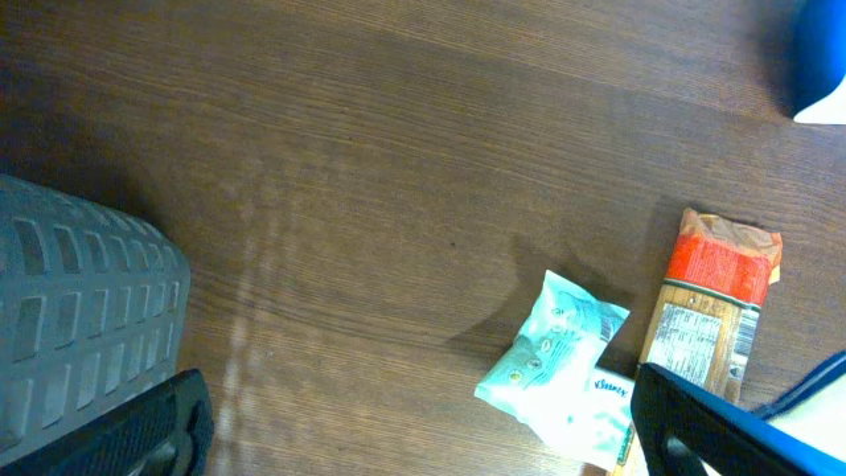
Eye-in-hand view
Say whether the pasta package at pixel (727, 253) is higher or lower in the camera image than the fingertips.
higher
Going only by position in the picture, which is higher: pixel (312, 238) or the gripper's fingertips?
pixel (312, 238)
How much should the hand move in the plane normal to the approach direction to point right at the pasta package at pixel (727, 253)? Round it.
right: 25 centimetres / down: 9 centimetres
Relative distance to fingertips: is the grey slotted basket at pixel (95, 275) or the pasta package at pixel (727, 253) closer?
the grey slotted basket
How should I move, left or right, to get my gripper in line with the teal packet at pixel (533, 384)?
right
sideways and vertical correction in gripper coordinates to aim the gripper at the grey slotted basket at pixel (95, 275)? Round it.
left: 17 centimetres / down: 4 centimetres
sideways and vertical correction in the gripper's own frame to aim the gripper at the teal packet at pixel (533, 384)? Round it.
right: 9 centimetres / down: 18 centimetres
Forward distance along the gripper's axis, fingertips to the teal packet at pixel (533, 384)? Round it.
roughly 18 centimetres
